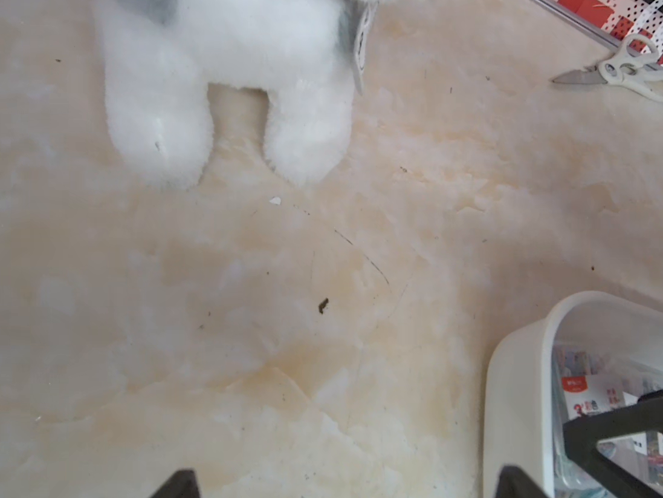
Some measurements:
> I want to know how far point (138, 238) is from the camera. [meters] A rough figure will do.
Around 0.22 m
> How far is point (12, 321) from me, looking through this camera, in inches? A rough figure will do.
Around 8 in
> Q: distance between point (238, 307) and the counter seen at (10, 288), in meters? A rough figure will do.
Around 0.11 m
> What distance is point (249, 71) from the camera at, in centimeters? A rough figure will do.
Around 19 cm
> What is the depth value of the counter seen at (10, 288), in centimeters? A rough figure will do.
Around 20 cm
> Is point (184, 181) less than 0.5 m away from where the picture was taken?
Yes
